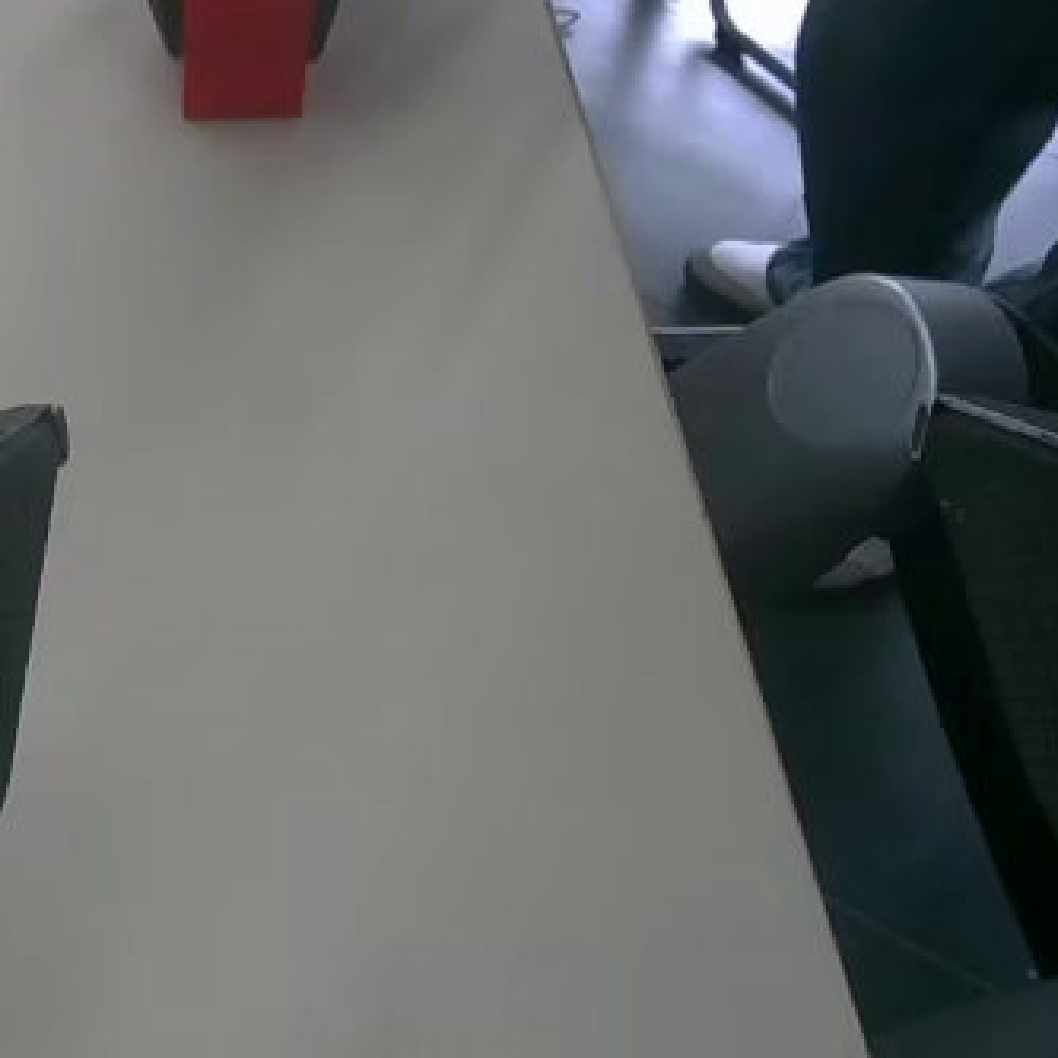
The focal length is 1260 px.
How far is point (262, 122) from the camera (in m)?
0.306
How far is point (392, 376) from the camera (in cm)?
26.2
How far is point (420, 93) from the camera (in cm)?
31.7
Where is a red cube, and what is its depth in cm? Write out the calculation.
Location: (246, 23)
Opposite edges: (185, 19), (312, 19)
Size in pixels = 312 - 185 = 127 px
Actual size ≈ 3.0 cm
Distance = focal length * actual size / size in pixels = 1260 * 3.0 / 127 = 29.8 cm
